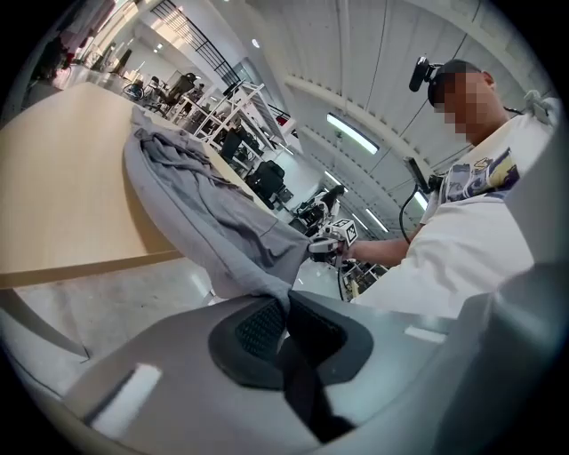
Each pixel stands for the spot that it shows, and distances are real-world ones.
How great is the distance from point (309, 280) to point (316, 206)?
5.423 ft

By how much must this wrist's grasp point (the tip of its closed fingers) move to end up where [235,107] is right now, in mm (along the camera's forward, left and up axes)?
(1750, 849, 2183)

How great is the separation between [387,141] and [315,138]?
8.573 ft

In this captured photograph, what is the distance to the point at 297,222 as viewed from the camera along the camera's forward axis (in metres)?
2.162

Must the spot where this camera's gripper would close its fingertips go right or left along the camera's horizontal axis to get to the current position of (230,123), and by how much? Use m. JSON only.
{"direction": "left", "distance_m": 0.922}

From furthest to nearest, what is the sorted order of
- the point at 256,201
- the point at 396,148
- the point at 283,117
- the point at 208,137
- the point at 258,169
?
the point at 283,117
the point at 258,169
the point at 208,137
the point at 396,148
the point at 256,201

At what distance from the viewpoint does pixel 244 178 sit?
10.774ft

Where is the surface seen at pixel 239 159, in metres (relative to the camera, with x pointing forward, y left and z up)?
(3.022, 1.047, 1.634)

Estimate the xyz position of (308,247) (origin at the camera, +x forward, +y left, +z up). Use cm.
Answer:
(41.0, -8.0, -6.8)

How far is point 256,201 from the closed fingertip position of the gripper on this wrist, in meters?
0.672

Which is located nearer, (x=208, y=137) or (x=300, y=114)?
(x=208, y=137)

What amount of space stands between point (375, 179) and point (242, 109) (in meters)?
3.669

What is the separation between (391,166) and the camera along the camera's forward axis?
2.278 metres

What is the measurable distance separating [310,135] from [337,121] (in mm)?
2016

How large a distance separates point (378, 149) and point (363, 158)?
1.314 m

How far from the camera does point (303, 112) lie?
3138 mm

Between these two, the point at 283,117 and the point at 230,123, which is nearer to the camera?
the point at 230,123

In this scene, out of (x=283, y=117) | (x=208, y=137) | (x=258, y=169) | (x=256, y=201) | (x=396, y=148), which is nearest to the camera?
(x=256, y=201)

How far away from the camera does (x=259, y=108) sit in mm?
2409

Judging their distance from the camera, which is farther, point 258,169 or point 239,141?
point 258,169

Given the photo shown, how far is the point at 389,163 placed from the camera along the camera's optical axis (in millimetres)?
2245

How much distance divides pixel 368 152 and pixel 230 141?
2936 mm

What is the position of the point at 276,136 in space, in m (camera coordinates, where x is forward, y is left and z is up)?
(3.459, 0.154, 2.591)

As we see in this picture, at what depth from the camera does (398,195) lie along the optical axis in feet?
9.170

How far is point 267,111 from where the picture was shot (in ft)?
7.412

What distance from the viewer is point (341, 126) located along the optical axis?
2066 mm
